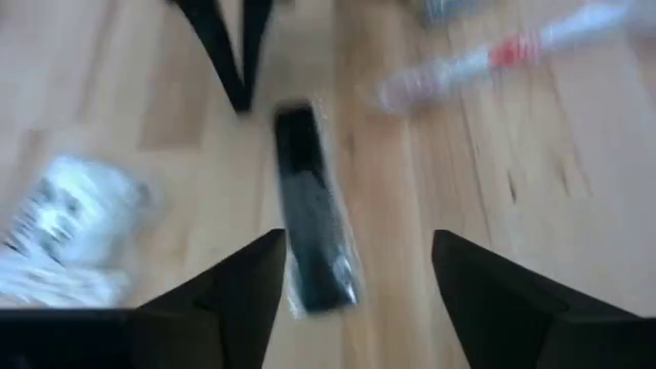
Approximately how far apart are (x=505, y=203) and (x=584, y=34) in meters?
0.123

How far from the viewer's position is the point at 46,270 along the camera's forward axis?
180 mm

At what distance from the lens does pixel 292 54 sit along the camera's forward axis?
0.230 m

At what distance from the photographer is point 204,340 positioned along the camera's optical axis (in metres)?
0.053

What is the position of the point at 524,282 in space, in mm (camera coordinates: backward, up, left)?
(-69, -20, -41)

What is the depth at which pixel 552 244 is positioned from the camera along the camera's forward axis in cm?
16.3

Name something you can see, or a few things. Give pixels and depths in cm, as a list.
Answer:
- wrapped black comb (313, 219): 18.5 cm

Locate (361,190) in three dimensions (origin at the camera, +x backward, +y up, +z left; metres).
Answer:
(-0.188, -0.002, -0.018)

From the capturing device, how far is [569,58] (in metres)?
0.198

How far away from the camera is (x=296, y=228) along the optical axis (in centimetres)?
18.5

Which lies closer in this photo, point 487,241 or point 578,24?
point 487,241

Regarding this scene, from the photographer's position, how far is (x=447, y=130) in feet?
0.633

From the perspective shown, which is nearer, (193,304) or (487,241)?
(193,304)

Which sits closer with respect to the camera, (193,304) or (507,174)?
(193,304)

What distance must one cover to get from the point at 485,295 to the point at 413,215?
0.103 metres

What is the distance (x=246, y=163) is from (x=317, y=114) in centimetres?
5.4

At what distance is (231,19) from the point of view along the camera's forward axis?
0.251 meters

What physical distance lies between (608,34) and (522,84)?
64mm
